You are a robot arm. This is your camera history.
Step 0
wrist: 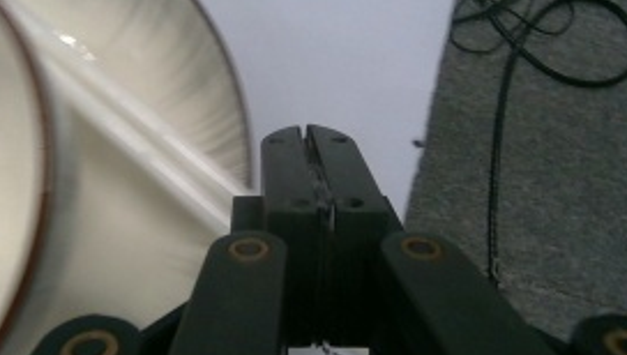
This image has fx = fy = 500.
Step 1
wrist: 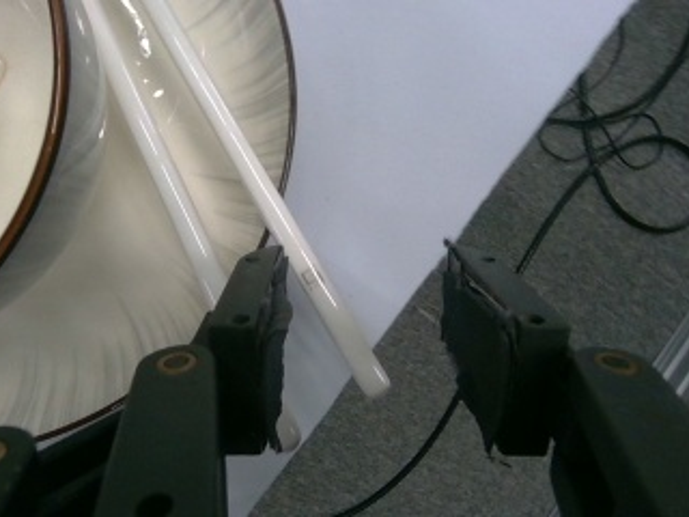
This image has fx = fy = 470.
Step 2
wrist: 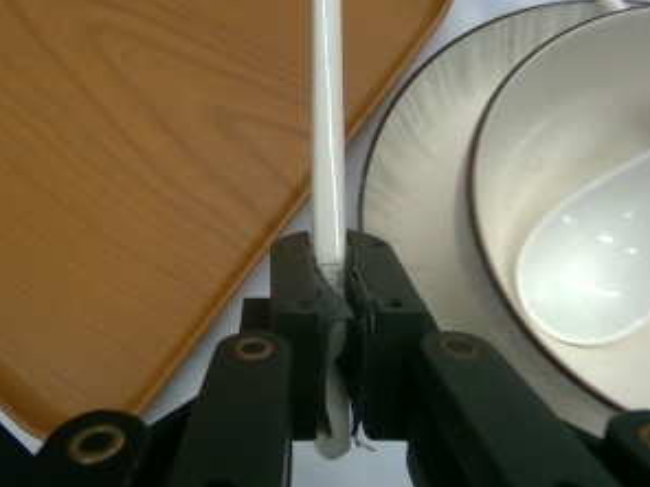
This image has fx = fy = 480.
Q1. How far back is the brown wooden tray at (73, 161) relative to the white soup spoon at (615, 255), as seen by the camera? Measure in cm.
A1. 3.6 cm

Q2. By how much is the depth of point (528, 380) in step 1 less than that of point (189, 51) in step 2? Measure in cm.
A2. 14.2 cm

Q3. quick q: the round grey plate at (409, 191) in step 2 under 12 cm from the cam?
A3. no

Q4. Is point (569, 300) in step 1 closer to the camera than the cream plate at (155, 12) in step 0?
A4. no

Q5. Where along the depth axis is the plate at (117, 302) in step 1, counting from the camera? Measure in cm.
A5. 13.8 cm

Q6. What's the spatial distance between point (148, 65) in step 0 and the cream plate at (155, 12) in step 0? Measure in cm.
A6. 1.7 cm

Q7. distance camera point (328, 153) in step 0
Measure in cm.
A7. 9.7 cm

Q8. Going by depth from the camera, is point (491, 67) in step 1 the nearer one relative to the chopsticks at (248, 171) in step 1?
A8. no

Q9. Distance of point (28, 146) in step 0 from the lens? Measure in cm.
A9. 13.9 cm

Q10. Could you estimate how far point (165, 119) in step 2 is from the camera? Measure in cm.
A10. 20.7 cm

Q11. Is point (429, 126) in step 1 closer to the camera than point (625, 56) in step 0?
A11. yes

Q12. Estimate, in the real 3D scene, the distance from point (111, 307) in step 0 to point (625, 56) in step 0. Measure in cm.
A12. 107.0 cm

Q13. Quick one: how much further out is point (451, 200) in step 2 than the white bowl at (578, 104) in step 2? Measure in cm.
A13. 3.3 cm

